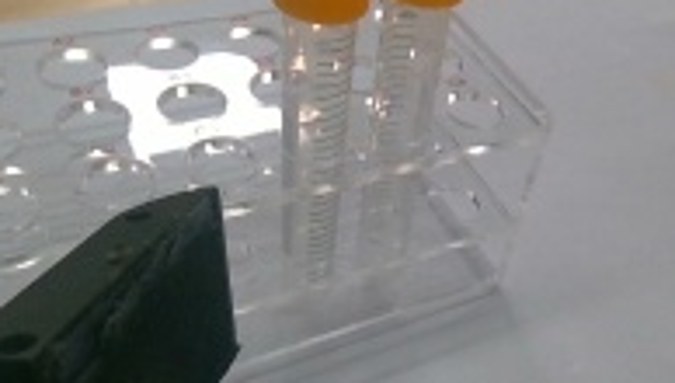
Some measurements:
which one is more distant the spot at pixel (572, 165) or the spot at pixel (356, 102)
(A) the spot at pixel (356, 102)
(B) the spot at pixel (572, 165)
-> B
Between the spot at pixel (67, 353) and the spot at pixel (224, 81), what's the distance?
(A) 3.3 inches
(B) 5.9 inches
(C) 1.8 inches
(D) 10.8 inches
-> B
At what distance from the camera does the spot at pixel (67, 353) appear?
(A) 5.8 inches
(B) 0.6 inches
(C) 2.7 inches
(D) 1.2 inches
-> C
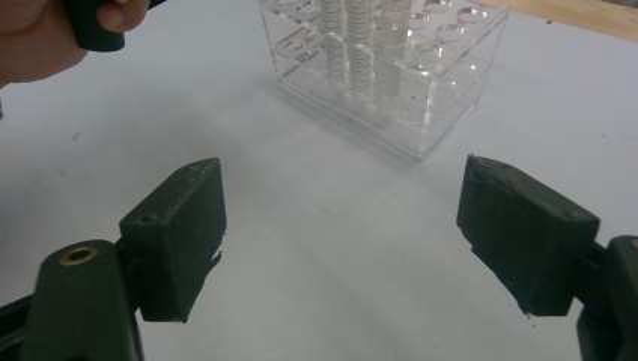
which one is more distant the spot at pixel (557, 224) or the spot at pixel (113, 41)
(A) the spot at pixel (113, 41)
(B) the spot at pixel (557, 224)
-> A
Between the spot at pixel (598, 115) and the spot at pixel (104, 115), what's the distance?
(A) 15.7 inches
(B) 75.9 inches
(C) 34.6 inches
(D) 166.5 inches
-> A
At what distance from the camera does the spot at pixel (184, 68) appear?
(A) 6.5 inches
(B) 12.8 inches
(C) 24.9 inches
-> B
